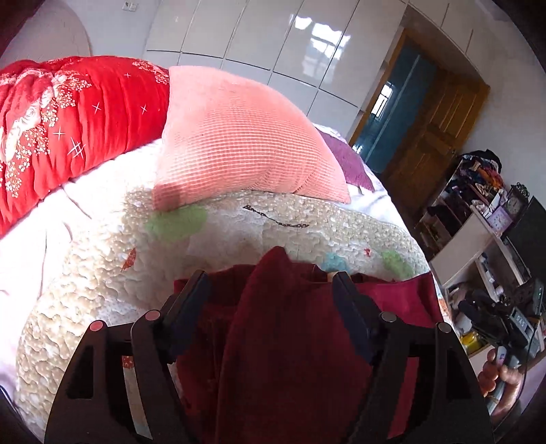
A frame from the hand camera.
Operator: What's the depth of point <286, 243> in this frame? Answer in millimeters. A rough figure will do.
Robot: ~323 millimetres
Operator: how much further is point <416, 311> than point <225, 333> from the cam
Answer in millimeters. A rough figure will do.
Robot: ~84 millimetres
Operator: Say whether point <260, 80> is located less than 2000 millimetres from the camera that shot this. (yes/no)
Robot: Yes
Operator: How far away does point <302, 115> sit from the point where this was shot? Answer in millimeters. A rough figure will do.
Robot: ~412 millimetres
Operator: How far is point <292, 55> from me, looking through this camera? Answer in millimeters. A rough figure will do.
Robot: ~1306 millimetres
